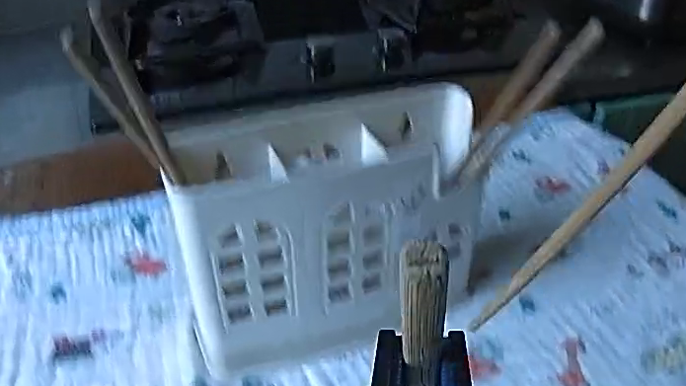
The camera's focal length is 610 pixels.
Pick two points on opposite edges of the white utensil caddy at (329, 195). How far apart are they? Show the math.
Physical size ≈ 15.6 cm
Edge pixels: (310, 104), (360, 341)
Apparent size = √((360 − 310)² + (341 − 104)²) = 242 px
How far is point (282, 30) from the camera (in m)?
0.934
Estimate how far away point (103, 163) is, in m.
0.556
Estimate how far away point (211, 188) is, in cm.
28.6
